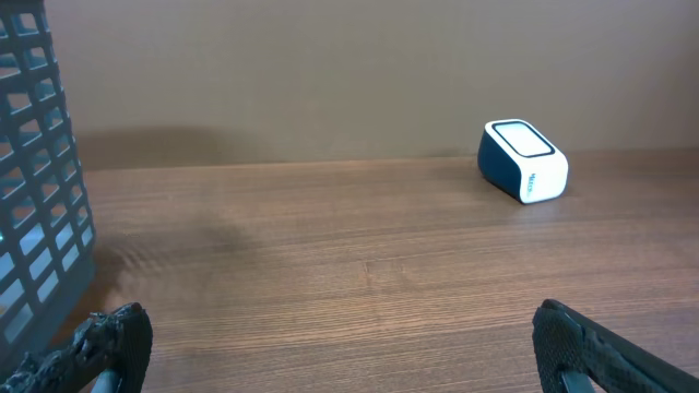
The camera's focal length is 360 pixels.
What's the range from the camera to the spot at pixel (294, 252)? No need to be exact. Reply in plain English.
I'd say 40 centimeters.
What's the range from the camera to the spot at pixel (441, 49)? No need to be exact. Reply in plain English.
I'd say 57 centimeters.
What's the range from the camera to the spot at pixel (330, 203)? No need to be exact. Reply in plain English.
I'd say 49 centimeters.
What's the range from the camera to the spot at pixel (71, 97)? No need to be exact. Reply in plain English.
I'd say 54 centimeters.
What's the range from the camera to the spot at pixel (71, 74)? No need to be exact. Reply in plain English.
I'd say 52 centimeters.
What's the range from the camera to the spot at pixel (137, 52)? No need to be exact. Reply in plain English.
I'd say 52 centimeters.
